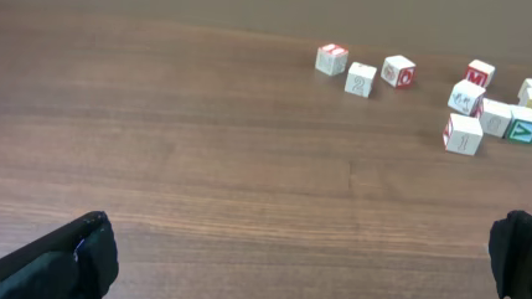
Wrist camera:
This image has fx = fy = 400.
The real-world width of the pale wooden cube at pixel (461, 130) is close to 3.6 cm.
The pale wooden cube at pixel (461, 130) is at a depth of 40.9 cm.
